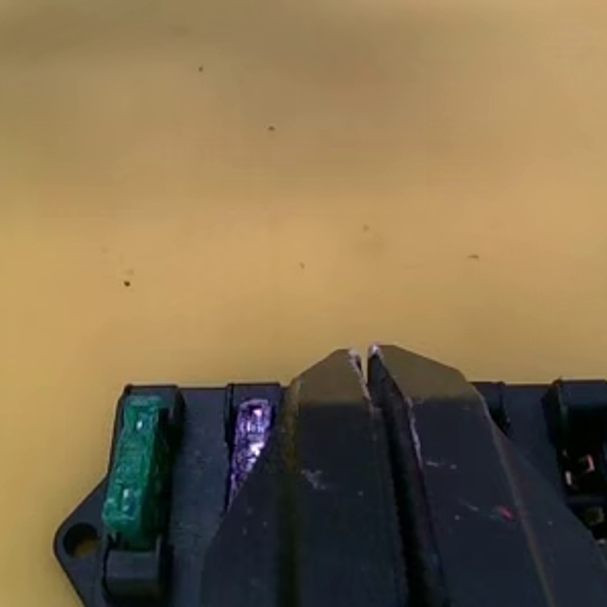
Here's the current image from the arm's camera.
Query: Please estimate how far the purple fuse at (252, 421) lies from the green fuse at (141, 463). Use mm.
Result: 20 millimeters.
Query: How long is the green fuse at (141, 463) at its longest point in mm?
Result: 24 millimeters.
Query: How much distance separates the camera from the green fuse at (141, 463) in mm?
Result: 122 millimeters.
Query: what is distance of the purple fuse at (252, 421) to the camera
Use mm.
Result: 133 millimeters.
